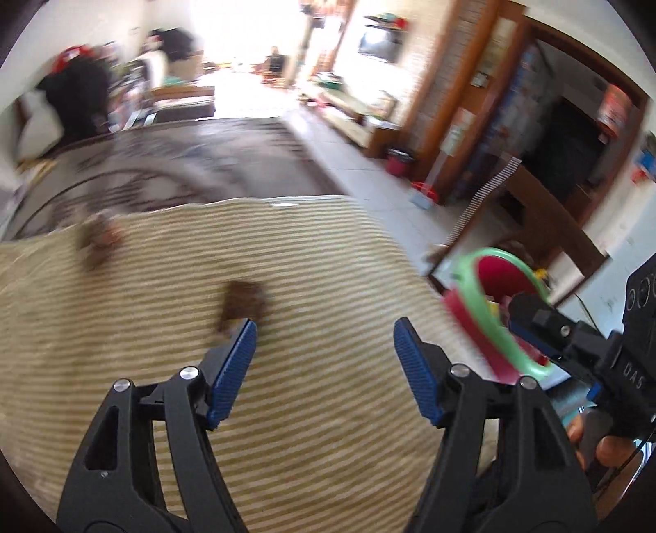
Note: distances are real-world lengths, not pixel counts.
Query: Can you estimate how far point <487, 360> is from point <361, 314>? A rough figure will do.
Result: 19 cm
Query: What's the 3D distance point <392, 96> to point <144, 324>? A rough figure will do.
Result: 308 cm
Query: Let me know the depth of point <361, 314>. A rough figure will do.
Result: 28 cm
